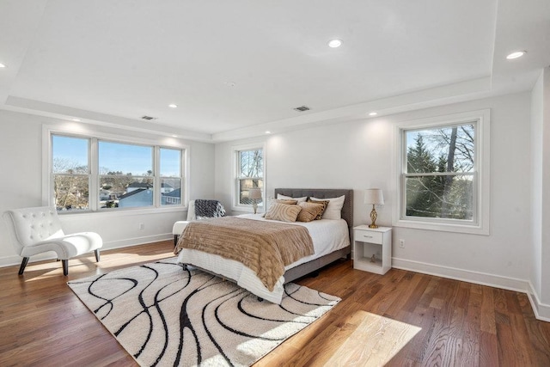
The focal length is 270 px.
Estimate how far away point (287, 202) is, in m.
4.562
